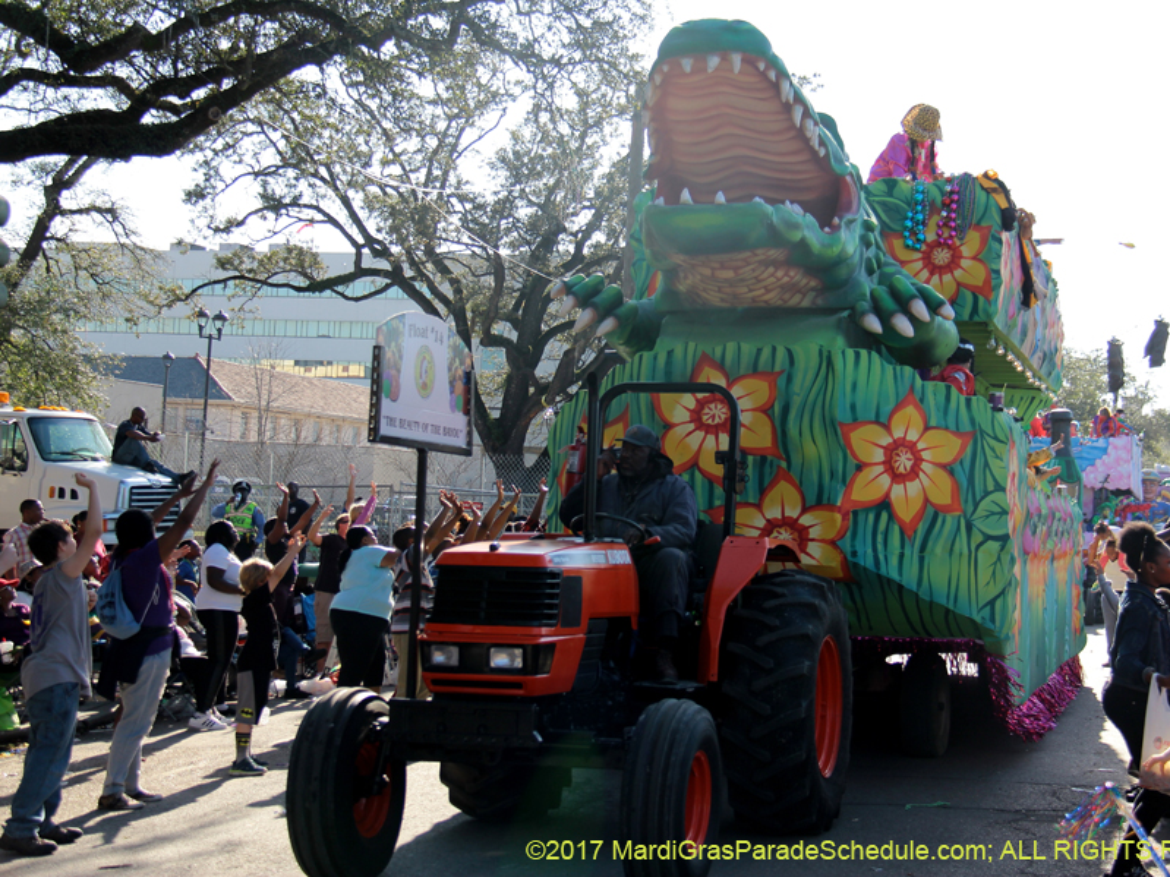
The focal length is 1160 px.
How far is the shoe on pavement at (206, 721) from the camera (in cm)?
914.8
